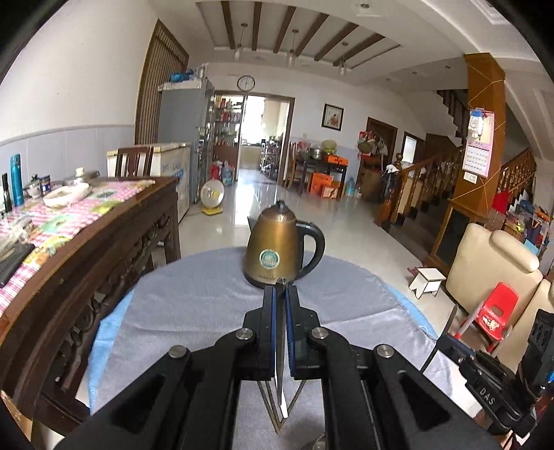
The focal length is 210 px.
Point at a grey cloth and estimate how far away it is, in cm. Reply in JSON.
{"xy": [197, 299], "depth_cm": 49.7}
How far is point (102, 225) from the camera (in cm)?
35.8
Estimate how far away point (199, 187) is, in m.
2.976
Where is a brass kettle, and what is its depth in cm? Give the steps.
Location: (274, 255)
Endpoints: (243, 266), (314, 224)
Size in the image = sqrt((314 - 243)^2 + (266 - 224)^2) = 82 px
Real size: about 22.7 cm
Depth = focal length * real size / size in the image = 210 * 22.7 / 82 = 58.1 cm
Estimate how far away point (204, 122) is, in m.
2.750
